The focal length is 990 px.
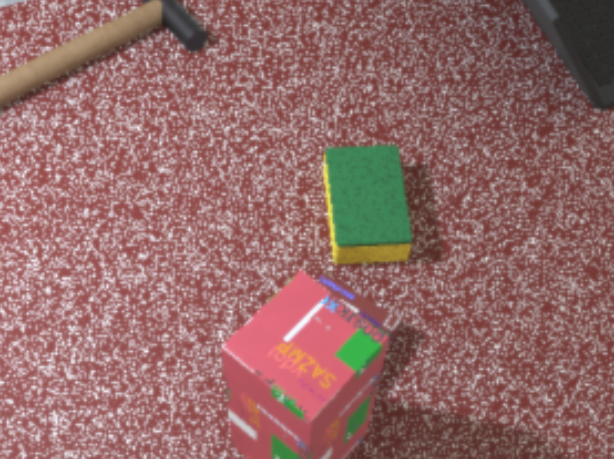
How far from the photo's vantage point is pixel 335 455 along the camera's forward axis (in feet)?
2.492

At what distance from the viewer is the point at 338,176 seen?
2.988 feet

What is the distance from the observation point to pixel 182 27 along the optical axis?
3.326ft

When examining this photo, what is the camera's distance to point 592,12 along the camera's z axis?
106.4 cm

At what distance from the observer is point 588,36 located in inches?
41.17

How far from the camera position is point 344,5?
1.073 m

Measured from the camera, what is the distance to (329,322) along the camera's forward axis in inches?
25.90

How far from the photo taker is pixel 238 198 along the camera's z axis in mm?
938
